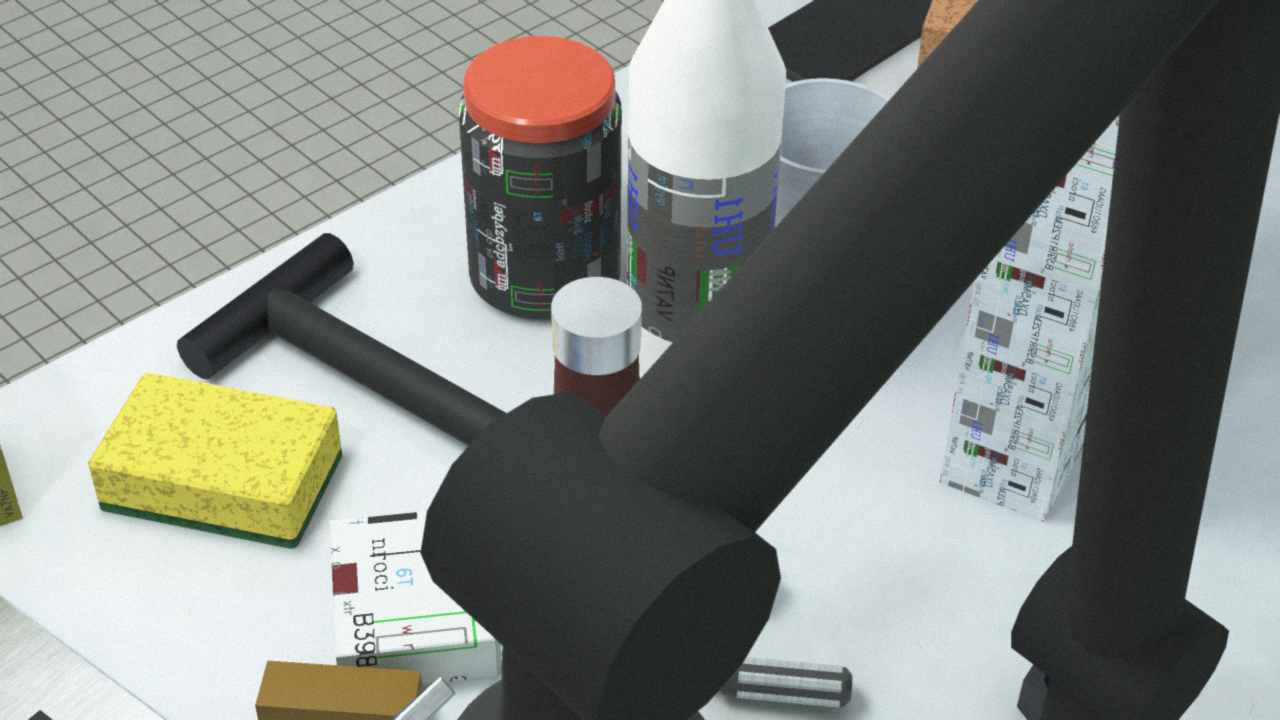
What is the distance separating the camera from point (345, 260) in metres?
1.09

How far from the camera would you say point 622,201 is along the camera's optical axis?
116.4 cm

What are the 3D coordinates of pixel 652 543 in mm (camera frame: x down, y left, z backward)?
(38, -3, -406)

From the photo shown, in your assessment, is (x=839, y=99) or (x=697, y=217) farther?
(x=839, y=99)

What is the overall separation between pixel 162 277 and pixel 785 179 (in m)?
1.25

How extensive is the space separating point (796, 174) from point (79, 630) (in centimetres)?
44.1

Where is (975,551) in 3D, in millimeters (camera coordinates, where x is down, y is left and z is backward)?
(95, -167, -968)

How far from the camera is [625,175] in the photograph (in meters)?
1.18

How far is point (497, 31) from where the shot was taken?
252.2 cm

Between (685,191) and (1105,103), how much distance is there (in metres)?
0.51

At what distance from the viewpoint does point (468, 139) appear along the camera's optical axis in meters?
1.02

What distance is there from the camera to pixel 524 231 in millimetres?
1036

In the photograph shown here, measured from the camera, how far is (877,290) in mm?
428

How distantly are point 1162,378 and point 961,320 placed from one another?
1.651 ft

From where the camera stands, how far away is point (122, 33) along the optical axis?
2.51 meters

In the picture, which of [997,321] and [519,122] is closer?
[997,321]

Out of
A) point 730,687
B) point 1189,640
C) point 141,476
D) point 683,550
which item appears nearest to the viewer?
point 683,550
